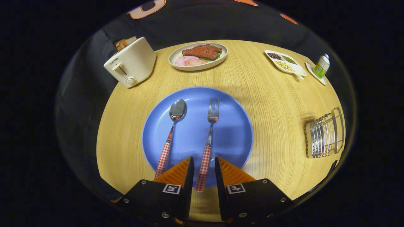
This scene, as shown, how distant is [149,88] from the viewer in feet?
0.89

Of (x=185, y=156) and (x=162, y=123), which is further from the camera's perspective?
(x=162, y=123)

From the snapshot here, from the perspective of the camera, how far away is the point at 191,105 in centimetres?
20.8

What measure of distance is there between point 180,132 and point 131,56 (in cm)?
27.7

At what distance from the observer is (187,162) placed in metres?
0.13

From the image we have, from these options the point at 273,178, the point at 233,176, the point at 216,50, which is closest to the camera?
the point at 233,176

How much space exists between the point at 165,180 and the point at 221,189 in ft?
0.18

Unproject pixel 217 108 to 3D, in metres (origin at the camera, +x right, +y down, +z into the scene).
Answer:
(0.025, -0.020, 0.191)

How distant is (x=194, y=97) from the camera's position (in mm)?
208

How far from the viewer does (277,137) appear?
160mm

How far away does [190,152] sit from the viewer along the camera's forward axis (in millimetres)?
172

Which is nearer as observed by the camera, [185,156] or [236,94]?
[185,156]

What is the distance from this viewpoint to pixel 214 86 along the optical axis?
0.23 m

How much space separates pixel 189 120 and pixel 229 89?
123mm

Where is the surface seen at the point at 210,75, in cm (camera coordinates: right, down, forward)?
(1.5, -12.6, 24.9)

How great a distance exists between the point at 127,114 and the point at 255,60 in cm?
44.0

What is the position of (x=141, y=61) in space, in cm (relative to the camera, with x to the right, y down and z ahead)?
(-19.2, -19.5, 22.2)

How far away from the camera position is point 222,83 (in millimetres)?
232

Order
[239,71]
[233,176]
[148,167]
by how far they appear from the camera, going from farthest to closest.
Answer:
[239,71] > [148,167] > [233,176]

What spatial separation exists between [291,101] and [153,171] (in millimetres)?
361

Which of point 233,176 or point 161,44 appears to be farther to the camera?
point 161,44

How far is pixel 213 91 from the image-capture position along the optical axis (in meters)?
0.19

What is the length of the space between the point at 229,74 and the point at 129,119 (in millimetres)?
306
